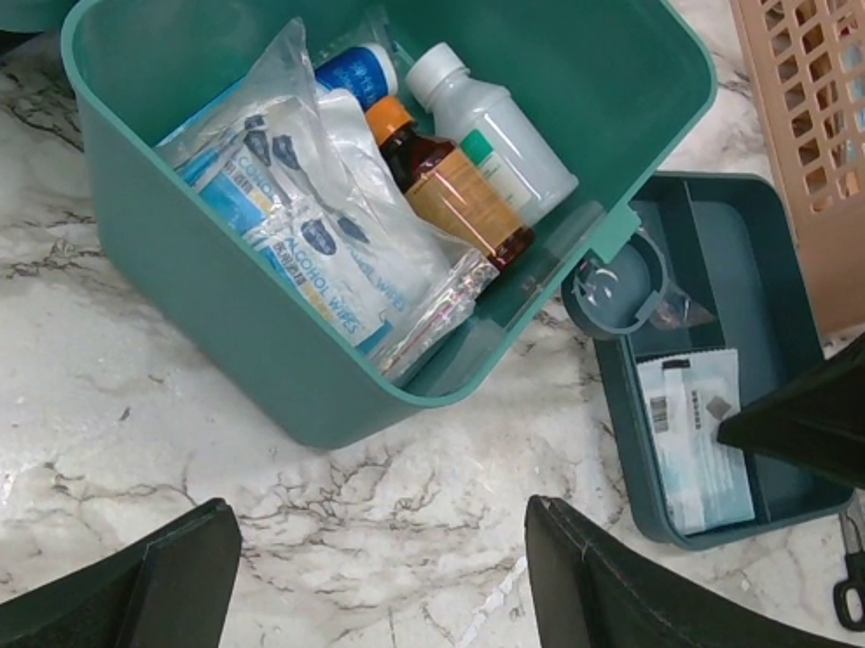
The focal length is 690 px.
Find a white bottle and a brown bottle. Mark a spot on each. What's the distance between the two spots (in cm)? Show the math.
White bottle: pixel (479, 116), depth ≈ 33.5 cm
Brown bottle: pixel (448, 191), depth ≈ 31.9 cm
Gap in the image plane ≈ 4.6 cm
Depth gap = 33.5 - 31.9 = 1.6 cm
Straight-line distance = √(gap in the image plane² + depth gap²) = √(4.6² + 1.6²) = 4.9 cm
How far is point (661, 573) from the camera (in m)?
0.098
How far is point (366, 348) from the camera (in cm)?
25.8
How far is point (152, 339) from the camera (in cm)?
29.9
